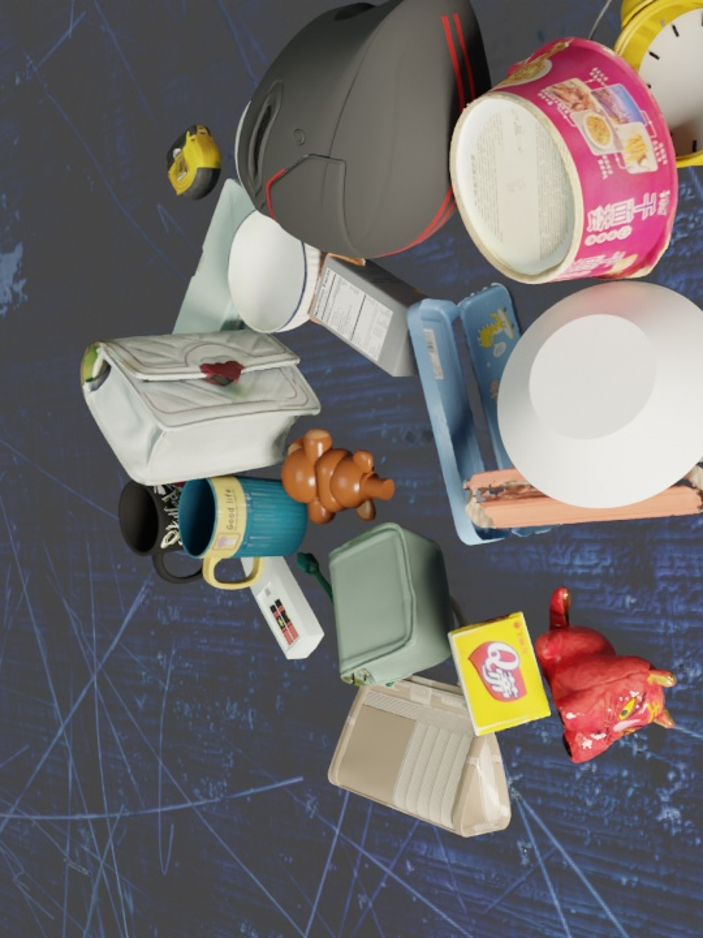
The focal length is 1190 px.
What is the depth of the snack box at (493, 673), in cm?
96.1
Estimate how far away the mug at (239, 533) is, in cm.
119.2
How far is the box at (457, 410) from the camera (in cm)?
97.3
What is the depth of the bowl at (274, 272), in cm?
114.1
